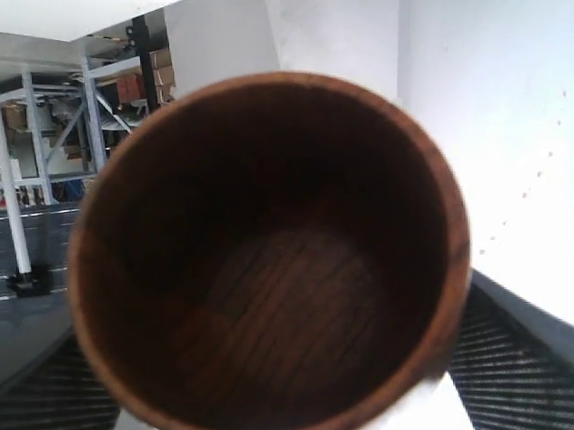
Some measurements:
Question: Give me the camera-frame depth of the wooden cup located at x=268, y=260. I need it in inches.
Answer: 5

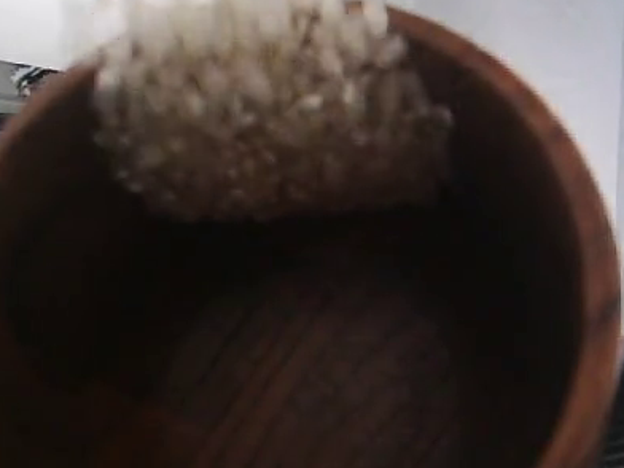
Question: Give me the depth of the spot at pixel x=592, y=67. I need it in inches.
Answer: 20

